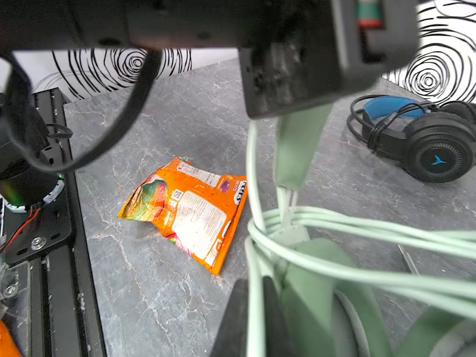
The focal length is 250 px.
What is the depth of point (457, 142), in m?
0.347
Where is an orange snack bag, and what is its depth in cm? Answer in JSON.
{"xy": [190, 202], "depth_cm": 31.6}
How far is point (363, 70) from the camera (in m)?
0.063
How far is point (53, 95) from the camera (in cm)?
56.4
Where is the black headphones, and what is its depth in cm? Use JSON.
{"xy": [451, 138], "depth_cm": 35.0}
